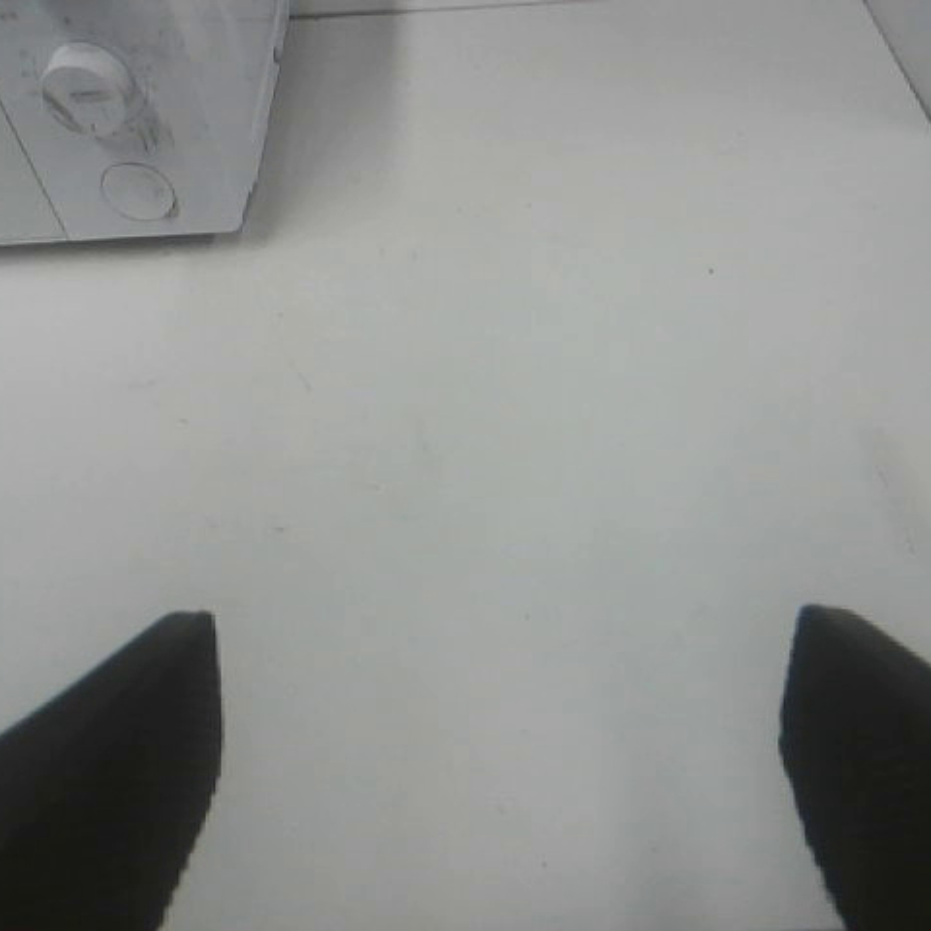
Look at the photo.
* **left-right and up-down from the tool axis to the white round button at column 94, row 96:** 0.17 m left / 0.06 m up
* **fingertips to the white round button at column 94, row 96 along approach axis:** 0.36 m
